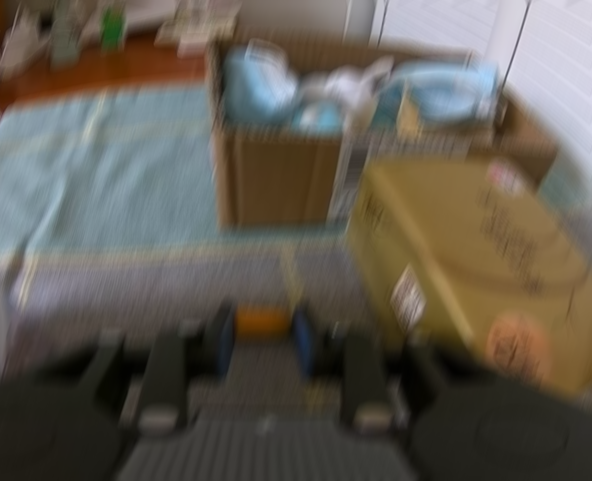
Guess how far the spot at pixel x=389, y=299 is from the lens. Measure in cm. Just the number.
15.8

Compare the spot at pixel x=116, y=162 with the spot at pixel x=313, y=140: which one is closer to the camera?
spot at pixel x=313, y=140

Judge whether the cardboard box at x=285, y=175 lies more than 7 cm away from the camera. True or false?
true

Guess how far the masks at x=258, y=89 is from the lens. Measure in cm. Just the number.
18.5

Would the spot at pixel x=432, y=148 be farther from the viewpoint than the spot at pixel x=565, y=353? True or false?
true

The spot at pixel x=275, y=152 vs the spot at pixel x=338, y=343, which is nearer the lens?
spot at pixel x=338, y=343

